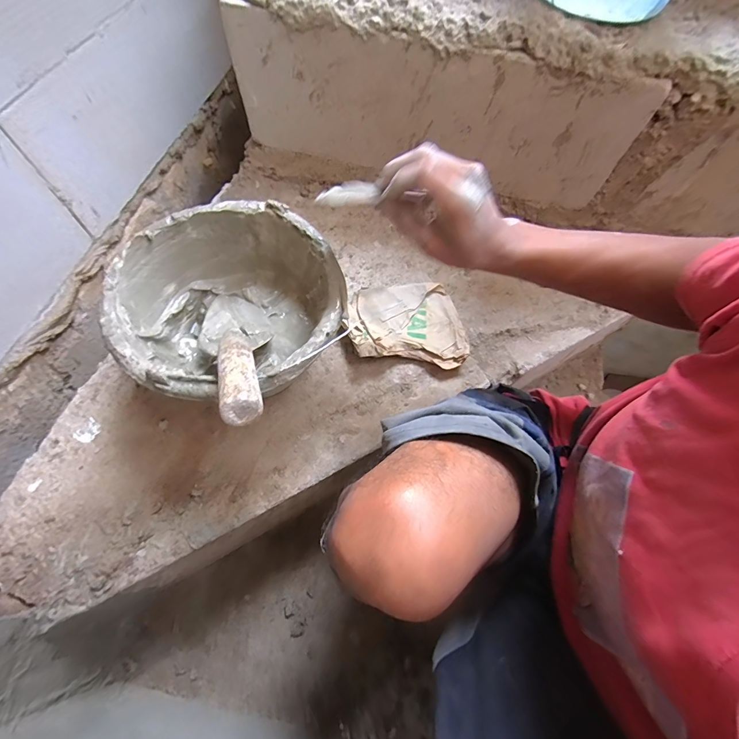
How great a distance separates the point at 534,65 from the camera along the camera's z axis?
1.514 ft

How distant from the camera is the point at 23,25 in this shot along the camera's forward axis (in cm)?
44.5

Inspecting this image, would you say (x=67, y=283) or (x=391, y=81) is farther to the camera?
(x=67, y=283)

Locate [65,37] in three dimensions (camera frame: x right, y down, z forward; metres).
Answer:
(-0.413, -0.451, 0.492)

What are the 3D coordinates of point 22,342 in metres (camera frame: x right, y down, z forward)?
(-0.506, -0.039, 0.530)

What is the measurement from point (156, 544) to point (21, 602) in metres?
0.128

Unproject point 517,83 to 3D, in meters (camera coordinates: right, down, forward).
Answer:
(0.196, -0.380, 0.482)

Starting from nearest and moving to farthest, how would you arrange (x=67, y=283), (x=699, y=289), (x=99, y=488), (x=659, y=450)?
(x=659, y=450)
(x=699, y=289)
(x=99, y=488)
(x=67, y=283)

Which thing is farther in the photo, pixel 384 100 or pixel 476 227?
pixel 384 100

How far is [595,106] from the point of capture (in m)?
0.486

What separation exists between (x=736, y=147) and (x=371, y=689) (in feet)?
3.104

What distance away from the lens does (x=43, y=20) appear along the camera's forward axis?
1.521 feet

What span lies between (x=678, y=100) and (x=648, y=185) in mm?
121

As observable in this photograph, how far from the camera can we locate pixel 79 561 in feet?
1.352

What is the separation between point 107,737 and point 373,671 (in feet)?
1.167

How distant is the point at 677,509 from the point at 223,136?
1.054 meters

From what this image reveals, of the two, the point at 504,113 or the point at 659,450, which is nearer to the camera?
the point at 659,450

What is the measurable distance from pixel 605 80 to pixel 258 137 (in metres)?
0.530

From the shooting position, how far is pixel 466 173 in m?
0.320

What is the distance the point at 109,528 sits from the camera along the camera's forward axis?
432 mm

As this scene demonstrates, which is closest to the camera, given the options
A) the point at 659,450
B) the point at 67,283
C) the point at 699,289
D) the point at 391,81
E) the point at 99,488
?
the point at 659,450

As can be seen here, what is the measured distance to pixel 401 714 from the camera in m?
0.565

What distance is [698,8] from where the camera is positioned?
49.8cm
